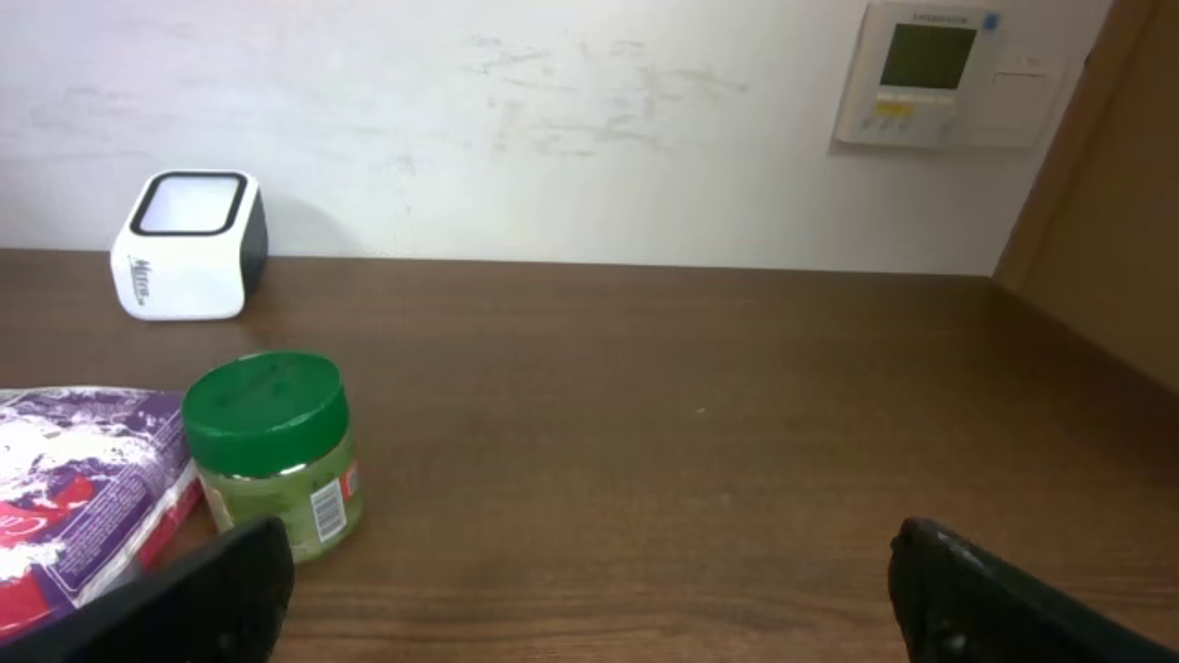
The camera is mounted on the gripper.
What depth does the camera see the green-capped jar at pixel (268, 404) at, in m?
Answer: Around 0.260 m.
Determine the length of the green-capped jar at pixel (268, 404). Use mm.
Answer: Around 98 mm.
